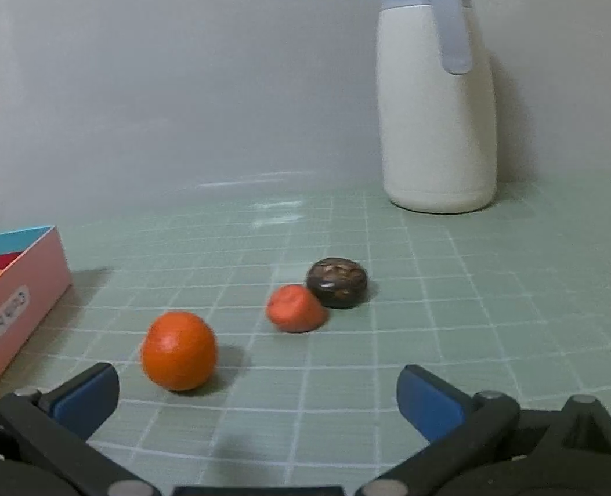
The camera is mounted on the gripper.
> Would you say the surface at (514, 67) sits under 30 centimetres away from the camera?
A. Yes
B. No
B. No
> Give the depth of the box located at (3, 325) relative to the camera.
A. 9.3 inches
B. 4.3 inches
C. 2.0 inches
A. 9.3 inches
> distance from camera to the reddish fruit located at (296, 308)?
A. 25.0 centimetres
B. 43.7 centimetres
A. 25.0 centimetres
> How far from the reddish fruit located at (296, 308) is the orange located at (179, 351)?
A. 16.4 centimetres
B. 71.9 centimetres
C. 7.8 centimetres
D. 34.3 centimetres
C. 7.8 centimetres
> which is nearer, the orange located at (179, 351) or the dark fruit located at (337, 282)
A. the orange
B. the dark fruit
A. the orange
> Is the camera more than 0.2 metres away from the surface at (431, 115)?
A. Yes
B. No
A. Yes
